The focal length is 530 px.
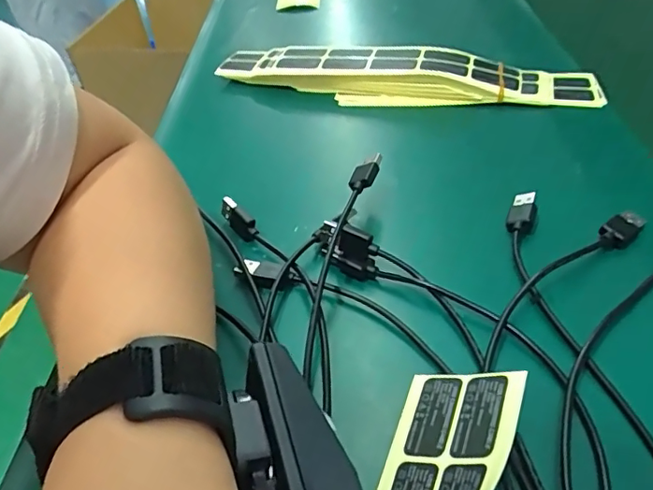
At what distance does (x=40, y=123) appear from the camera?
207 millimetres

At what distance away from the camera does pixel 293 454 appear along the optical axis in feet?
0.57

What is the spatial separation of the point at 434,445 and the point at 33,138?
0.641 feet

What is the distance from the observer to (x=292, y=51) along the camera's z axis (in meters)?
0.45

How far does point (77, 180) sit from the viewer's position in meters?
0.23

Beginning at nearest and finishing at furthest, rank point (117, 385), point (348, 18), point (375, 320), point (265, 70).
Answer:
1. point (117, 385)
2. point (375, 320)
3. point (265, 70)
4. point (348, 18)

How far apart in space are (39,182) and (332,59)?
0.28m

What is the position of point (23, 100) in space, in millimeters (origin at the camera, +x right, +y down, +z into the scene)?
(-115, -55, 203)

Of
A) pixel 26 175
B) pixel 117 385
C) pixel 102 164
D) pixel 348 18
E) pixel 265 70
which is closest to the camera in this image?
pixel 117 385

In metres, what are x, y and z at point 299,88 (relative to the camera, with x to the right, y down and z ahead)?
(-0.022, -0.131, 0.447)

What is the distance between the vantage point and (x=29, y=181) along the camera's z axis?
208mm

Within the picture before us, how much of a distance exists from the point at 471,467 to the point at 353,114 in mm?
296

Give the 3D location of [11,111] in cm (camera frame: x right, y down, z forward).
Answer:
(-11.7, -5.0, 19.8)

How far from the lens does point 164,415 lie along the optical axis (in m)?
0.15

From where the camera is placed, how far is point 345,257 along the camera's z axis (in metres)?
0.28

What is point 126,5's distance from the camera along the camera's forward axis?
52.50 inches

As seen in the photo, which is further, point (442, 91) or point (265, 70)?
point (265, 70)

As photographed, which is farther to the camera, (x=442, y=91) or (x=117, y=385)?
(x=442, y=91)

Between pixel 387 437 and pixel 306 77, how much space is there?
0.31 meters

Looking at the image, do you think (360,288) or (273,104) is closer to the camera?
(360,288)

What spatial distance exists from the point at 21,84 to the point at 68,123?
2.2cm

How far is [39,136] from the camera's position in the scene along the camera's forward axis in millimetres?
208

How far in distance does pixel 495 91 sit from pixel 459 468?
0.967 ft
